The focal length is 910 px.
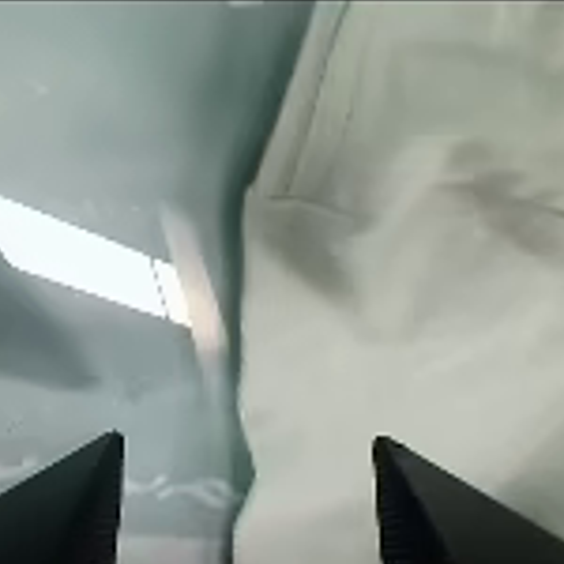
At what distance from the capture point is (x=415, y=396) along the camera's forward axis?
229 millimetres

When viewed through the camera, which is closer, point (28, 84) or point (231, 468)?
point (28, 84)

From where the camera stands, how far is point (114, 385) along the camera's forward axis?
0.17m

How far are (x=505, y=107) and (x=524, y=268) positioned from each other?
54 millimetres

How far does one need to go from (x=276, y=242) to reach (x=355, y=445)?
8.7 centimetres

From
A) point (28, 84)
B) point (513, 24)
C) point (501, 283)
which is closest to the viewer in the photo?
point (28, 84)

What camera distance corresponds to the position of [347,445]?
23.0 centimetres

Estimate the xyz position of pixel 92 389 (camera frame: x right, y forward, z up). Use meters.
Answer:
(-0.036, 0.169, -0.020)

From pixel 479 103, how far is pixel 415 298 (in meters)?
0.05

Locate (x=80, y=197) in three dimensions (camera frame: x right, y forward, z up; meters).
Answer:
(-0.030, 0.136, 0.013)

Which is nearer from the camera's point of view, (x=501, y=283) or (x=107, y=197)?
(x=107, y=197)

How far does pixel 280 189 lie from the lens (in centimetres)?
15.4

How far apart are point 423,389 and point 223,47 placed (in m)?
0.12

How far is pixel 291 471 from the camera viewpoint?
8.93 inches

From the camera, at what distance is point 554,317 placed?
9.22 inches

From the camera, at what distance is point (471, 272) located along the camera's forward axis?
0.655 ft

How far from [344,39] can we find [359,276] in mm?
56

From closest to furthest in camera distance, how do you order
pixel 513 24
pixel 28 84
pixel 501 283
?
pixel 28 84
pixel 513 24
pixel 501 283

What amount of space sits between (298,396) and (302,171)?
0.218 feet

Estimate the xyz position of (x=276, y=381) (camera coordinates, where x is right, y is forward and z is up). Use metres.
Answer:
(-0.001, 0.194, -0.022)

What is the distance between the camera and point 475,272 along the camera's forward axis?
0.20 m

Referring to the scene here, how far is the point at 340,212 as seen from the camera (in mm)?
166

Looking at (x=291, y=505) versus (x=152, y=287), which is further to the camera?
(x=291, y=505)
